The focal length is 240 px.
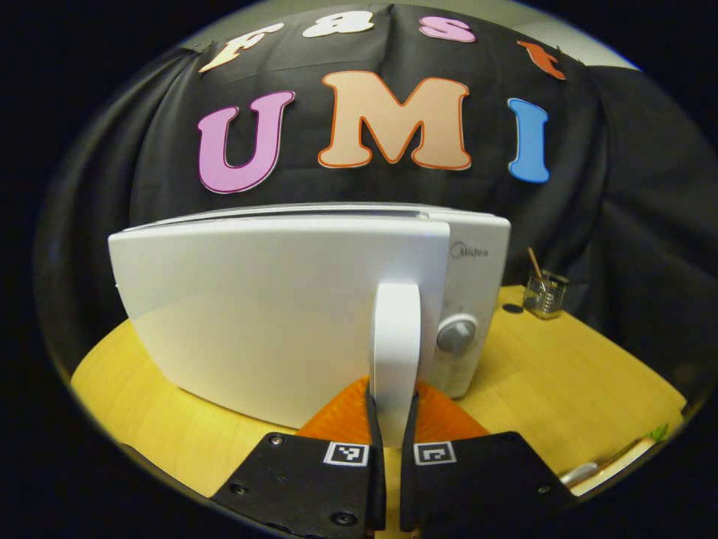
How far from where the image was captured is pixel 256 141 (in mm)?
468

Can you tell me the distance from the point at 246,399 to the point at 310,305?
13.4cm

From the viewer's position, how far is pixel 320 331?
119 millimetres

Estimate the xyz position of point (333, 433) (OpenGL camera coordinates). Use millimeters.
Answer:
(-13, -71, -71)

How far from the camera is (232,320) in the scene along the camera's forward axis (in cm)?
12.4

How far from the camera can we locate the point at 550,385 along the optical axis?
0.222 m

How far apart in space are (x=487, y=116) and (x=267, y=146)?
54.7 cm

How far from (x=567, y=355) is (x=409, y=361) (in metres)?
0.409

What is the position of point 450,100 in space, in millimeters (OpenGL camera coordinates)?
(200, 467, -407)

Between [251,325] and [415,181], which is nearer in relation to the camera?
[251,325]

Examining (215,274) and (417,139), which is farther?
(417,139)

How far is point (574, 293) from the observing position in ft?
1.918

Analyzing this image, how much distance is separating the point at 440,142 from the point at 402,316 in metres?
0.534

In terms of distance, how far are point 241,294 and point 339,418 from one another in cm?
8.4

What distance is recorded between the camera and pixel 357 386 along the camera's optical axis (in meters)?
0.109

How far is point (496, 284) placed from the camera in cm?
17.1

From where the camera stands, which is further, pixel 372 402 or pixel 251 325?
pixel 251 325

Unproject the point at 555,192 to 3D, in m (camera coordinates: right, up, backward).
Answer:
(0.546, 0.257, -0.475)

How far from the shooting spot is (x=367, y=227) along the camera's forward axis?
0.327 ft

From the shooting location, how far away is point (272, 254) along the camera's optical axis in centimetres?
10.7

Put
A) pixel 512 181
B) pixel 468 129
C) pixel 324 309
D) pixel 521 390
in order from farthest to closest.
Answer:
pixel 512 181, pixel 468 129, pixel 521 390, pixel 324 309

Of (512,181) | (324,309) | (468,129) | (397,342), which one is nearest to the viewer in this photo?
(397,342)

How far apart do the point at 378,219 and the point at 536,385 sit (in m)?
0.346
